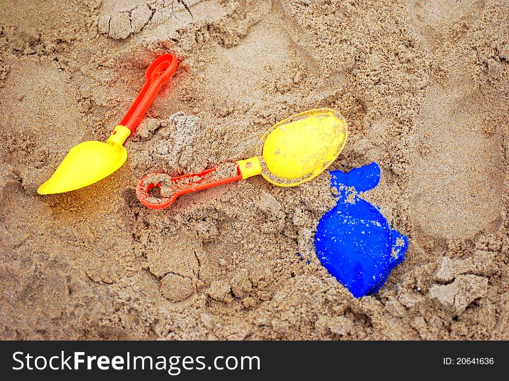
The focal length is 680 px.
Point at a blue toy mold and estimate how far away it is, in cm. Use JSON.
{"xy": [358, 235], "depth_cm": 62.5}
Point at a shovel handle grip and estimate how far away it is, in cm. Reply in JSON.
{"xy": [182, 185], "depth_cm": 62.3}
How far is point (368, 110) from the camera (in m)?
0.662
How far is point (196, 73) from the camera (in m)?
0.682
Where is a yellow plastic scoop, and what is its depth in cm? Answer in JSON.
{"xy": [273, 162], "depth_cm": 63.1}
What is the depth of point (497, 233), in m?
0.614
